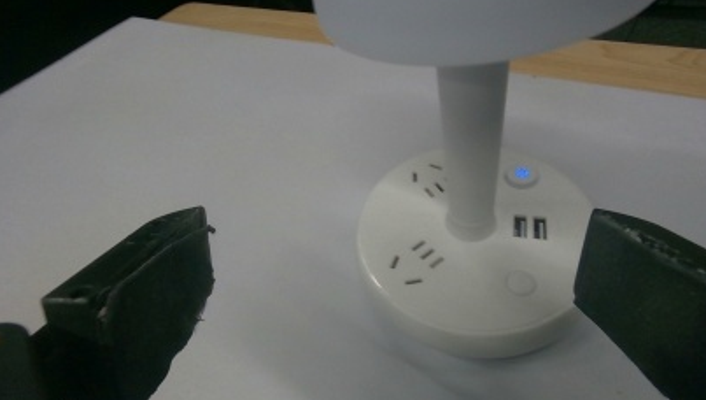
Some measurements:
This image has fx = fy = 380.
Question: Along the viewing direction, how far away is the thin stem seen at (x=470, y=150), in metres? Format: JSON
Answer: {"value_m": 0.142}

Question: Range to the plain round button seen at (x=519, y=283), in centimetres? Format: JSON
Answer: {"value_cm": 16.2}

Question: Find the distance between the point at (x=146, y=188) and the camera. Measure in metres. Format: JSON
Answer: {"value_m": 0.306}

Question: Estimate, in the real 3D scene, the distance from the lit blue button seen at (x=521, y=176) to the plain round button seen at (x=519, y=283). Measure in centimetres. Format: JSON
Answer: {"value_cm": 6.1}

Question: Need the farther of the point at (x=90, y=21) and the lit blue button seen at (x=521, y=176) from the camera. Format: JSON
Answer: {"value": "point at (x=90, y=21)"}

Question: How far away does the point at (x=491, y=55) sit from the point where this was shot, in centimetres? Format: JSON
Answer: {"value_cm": 8.8}

